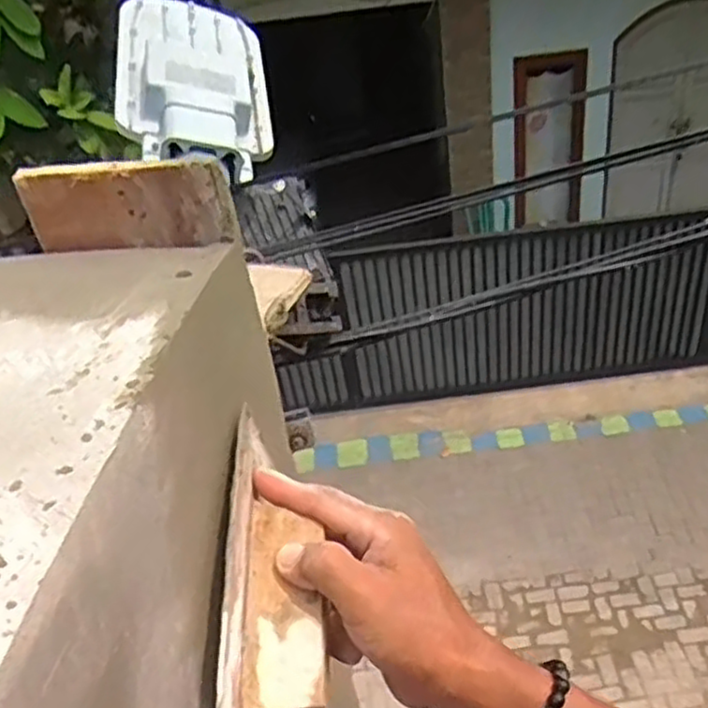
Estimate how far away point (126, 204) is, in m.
0.367
